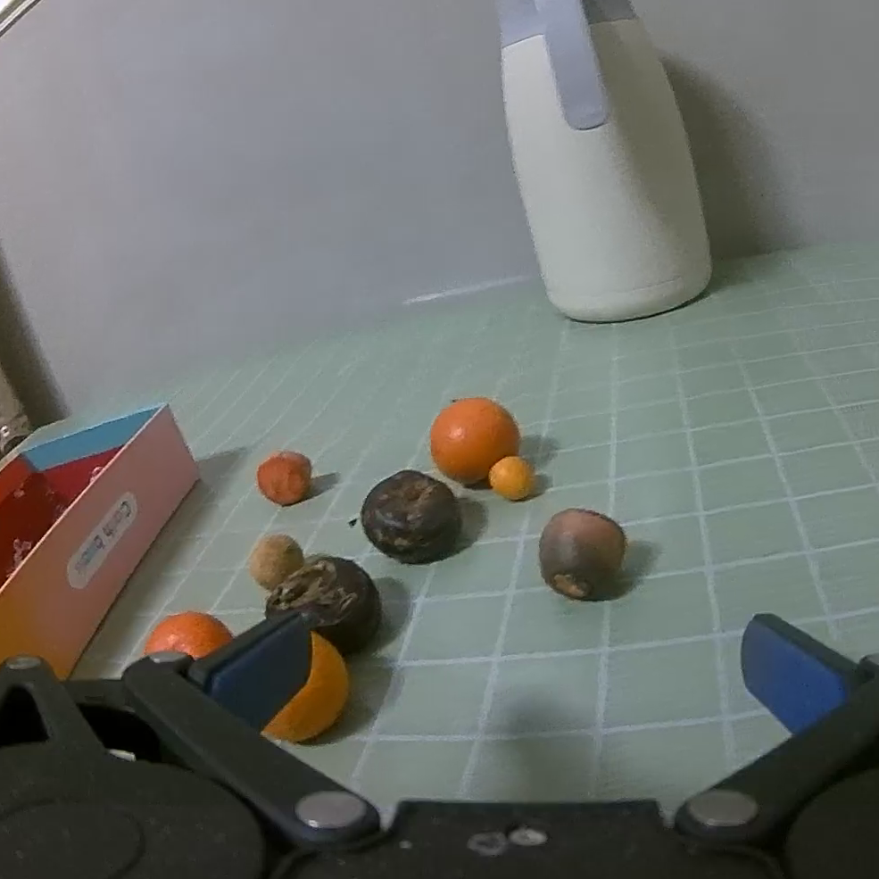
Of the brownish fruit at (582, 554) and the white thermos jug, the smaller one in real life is the brownish fruit.
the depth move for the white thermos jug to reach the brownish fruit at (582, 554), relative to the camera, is closer
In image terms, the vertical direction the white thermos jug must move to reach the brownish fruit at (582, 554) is down.
